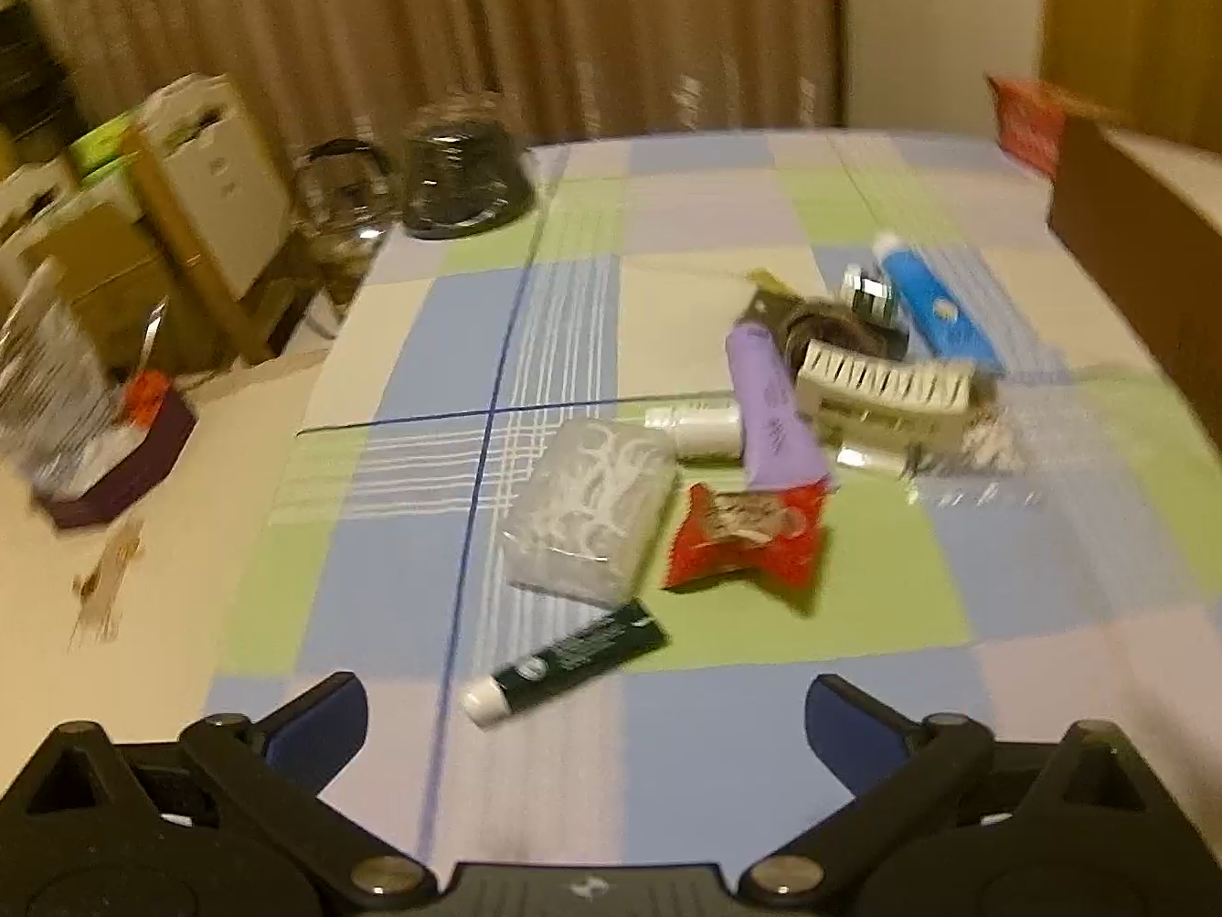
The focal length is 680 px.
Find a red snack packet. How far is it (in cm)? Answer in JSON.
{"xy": [731, 530], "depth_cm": 26.2}
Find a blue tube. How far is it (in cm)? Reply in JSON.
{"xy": [940, 316], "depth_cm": 36.6}
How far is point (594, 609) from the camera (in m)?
0.283
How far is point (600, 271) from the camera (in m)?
0.467
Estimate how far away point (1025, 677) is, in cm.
22.7
